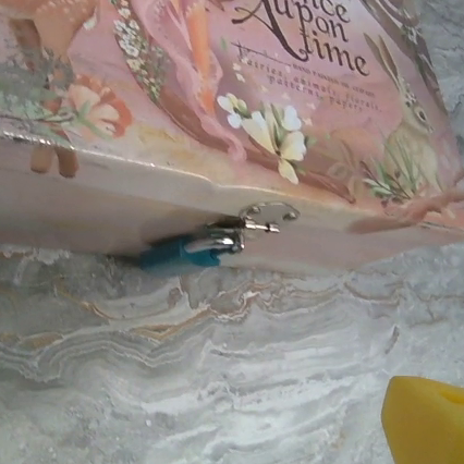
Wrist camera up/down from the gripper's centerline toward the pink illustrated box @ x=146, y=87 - up
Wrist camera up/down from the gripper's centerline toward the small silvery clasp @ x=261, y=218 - up
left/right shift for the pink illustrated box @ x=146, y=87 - left 1.0 centimeters
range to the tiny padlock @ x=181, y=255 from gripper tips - 8.2 centimeters
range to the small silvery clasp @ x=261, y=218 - 14.7 centimeters
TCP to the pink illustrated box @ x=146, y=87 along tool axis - 5.9 centimeters
